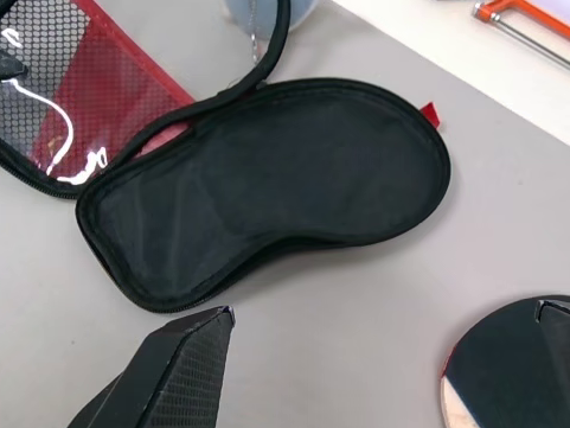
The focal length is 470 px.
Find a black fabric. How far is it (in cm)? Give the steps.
Position in the image: (325, 161)
Edge pixels: (89, 243), (431, 126)
Span in pixels = √((431 − 89)² + (243 − 126)²) = 361 px
Real span ≈ 26.4 cm
Distance from the camera = focal length × real span / span in pixels = 470 × 26.4 / 361 = 34.4 cm
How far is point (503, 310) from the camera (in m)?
0.286
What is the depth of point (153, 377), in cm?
7.0
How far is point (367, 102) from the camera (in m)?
0.386
